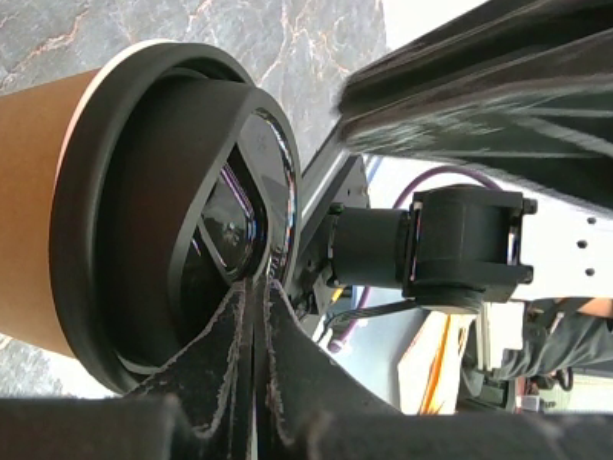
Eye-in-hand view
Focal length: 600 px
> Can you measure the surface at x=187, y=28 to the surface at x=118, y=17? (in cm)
Just about 5.4 centimetres.
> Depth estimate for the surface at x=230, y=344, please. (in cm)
About 10.2 centimetres.
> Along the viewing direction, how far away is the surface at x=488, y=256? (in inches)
The depth is 16.0 inches.
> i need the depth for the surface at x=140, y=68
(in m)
0.125 metres, roughly.
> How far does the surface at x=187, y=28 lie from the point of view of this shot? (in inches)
It's 12.1 inches away.
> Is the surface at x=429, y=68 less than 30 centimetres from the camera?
yes
